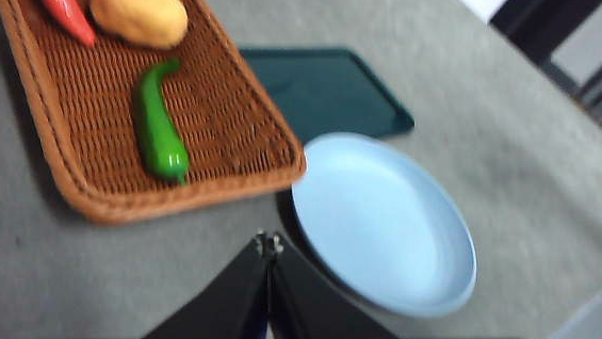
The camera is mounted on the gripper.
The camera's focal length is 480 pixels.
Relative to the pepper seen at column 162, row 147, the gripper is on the right.
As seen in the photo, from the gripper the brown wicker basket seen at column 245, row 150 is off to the left.
